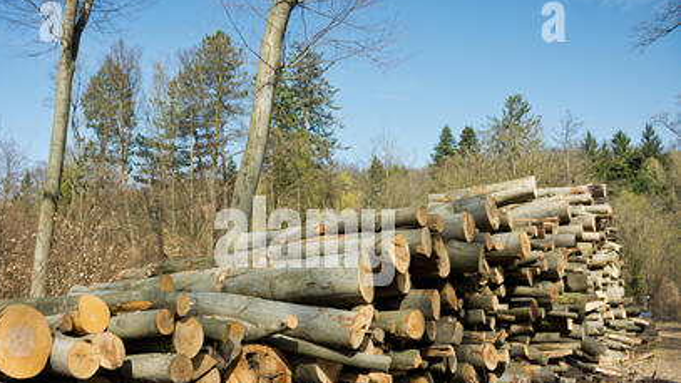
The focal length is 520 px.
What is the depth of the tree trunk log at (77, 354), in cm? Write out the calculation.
Endpoints: (50, 352), (101, 364)
True size: about 30.7 cm
Size in the image = sqrt((101 - 50)^2 + (364 - 352)^2) = 52 px
Depth = focal length * true size / size in the image = 520 * 30.7 / 52 = 307.0 cm
